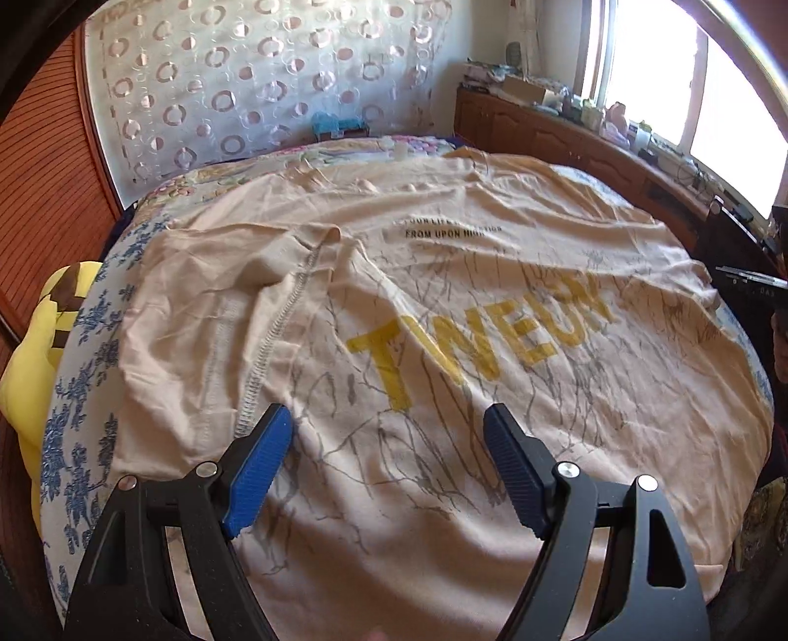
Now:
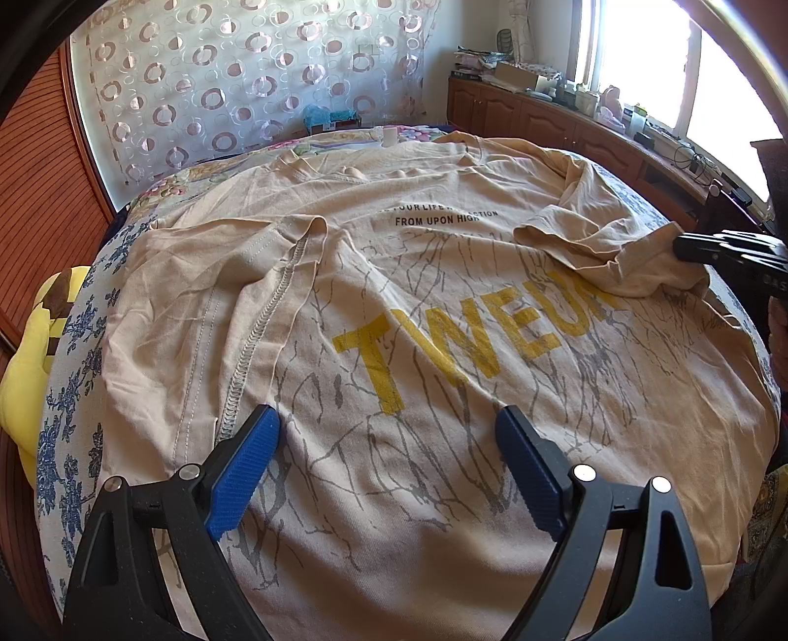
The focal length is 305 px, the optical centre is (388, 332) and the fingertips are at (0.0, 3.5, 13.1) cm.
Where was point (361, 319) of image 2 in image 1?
[373, 323]
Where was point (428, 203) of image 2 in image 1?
[437, 217]
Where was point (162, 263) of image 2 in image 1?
[180, 262]
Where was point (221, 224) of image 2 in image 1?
[239, 228]
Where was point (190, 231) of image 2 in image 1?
[207, 234]
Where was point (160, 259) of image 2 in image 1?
[179, 258]
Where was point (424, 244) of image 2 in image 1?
[432, 256]
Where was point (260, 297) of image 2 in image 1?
[277, 299]
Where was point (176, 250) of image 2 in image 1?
[194, 250]
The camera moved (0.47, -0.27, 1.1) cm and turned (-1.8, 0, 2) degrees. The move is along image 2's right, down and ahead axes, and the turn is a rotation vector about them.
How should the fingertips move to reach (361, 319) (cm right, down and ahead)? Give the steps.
Same point in image 1: (373, 323)
Lens distortion: small
Corrected for the turn = (373, 323) rotated by (1.8, 0, -2) degrees = (373, 314)
Shift in x = 373 − 361 = 12 px
Pixels from centre = 373 − 388 = -15 px
Depth = (focal length × move right − pixels from centre × move ahead) / shift = (305 × 0.47 − (-15) × 1.1) / 12 = (143.35 − (-16.5)) / 12 = 159.85 / 12 = 13.3 cm
Right of the camera = (x − centre x) × depth / focal length = (361 − 388) × 13.3 / 305 = -1.2 cm
Down from the camera = (y − centre y) × depth / focal length = (319 − 332) × 13.3 / 305 = -0.6 cm
From the fingertips = (right, down, depth) − fingertips = (-1.2, -0.6, 13.3) − (0.0, 3.5, 13.1) = (-1.2, -4.1, 0.2) cm
If I closed now, would that point be between the fingertips? no
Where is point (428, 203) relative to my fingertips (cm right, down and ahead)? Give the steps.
Same point in image 1: (437, 217)
Lens distortion: small
Corrected for the turn = (437, 217) rotated by (1.8, 0, -2) degrees = (433, 204)
Shift in x = 433 − 428 = 5 px, too small to triangulate
Depth ≈ 20.1 cm
Right of the camera ≈ 2.9 cm
Down from the camera ≈ -9.1 cm
From the fingertips = (right, down, depth) − fingertips = (2.9, -9.1, 20.1) − (0.0, 3.5, 13.1) = (2.9, -12.6, 7.0) cm
If I closed now, would that point be between the fingertips? no
